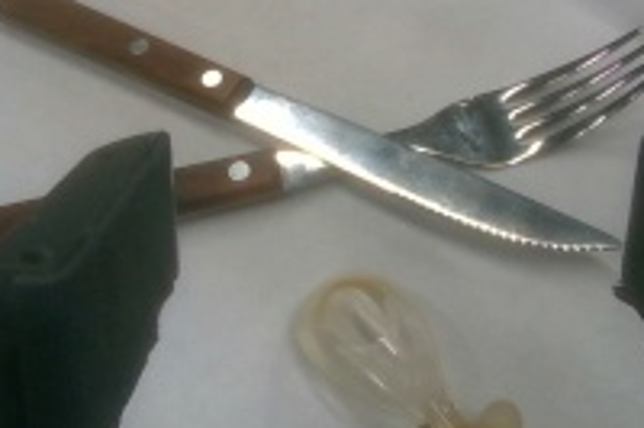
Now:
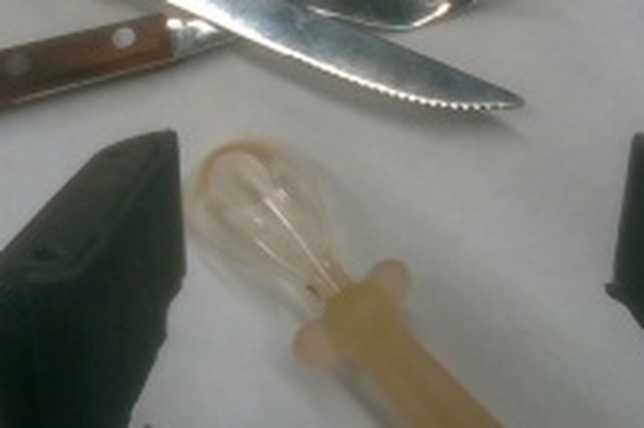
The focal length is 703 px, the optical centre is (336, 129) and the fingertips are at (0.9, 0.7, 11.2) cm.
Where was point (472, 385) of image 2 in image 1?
out of view
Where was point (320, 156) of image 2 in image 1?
[427, 292]
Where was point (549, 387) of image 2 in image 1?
out of view
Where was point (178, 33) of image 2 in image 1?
[288, 168]
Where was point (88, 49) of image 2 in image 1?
[204, 181]
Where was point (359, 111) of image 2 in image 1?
[462, 249]
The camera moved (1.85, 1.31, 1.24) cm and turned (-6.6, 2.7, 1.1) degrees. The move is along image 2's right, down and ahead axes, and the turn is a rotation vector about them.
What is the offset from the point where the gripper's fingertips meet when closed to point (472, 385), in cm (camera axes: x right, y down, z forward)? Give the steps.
In image 1: out of view, so can't triangulate
Estimated depth ≈ 14.3 cm
Right of the camera = (x − centre x) × depth / focal length = (472 − 336) × 14.3 / 703 = 2.8 cm
Down from the camera = (y − centre y) × depth / focal length = (385 − 129) × 14.3 / 703 = 5.2 cm
Offset = (right, down, depth) − fingertips = (2.8, 5.2, 14.3) − (0.9, 0.7, 11.2) = (1.9, 4.5, 3.1) cm
Between the fingers? no
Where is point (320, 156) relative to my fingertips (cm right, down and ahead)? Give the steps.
In image 1: (427, 292)
Lens distortion: small
With the camera's turn undone = (427, 292) rotated by (6.6, -2.7, -1.1) degrees = (394, 207)
Parallax in x = 394 − 320 = 74 px
Pixels from centre = 394 − 336 = 58 px
Depth = (focal length × move right − pixels from centre × move ahead) / parallax = (703 × 1.85 − 58 × 1.24) / 74 = (1300.55 − 71.92) / 74 = 1228.63 / 74 = 16.6 cm
Right of the camera = (x − centre x) × depth / focal length = (320 − 336) × 16.6 / 703 = -0.4 cm
Down from the camera = (y − centre y) × depth / focal length = (156 − 129) × 16.6 / 703 = 0.6 cm
Offset = (right, down, depth) − fingertips = (-0.4, 0.6, 16.6) − (0.9, 0.7, 11.2) = (-1.3, -0.1, 5.4) cm
Between the fingers? no
